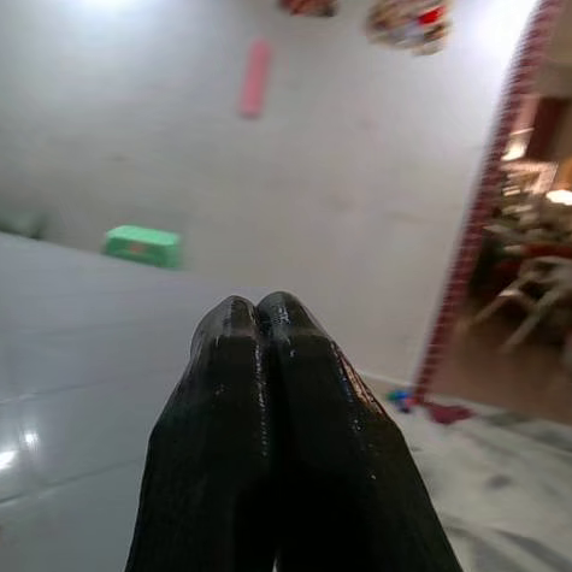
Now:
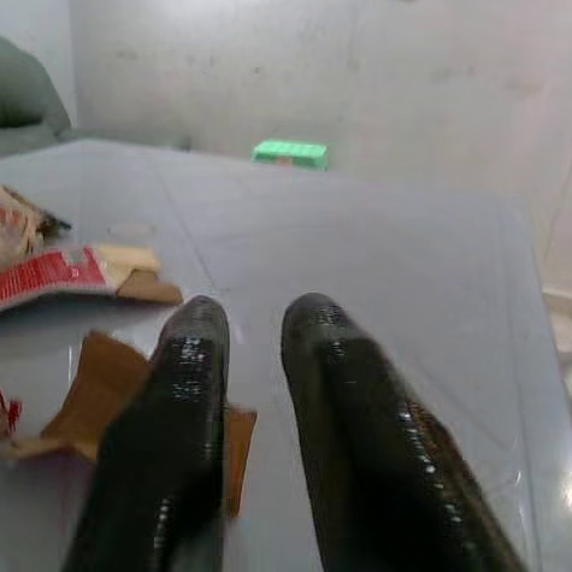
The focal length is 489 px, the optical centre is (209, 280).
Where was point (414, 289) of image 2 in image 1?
hidden
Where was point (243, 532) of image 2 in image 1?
out of view
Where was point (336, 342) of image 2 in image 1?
on the gripper
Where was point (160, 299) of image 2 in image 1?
out of view
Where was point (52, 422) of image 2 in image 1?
out of view
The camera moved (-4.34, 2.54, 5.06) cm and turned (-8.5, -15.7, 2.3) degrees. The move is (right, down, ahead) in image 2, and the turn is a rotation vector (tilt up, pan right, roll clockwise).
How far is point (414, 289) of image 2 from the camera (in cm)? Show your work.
Same point in image 1: hidden, so can't triangulate
Depth by eye ≈ 41.2 cm
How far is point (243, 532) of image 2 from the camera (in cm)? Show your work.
Same point in image 1: out of view, so can't triangulate
Depth by eye ≈ 19.8 cm
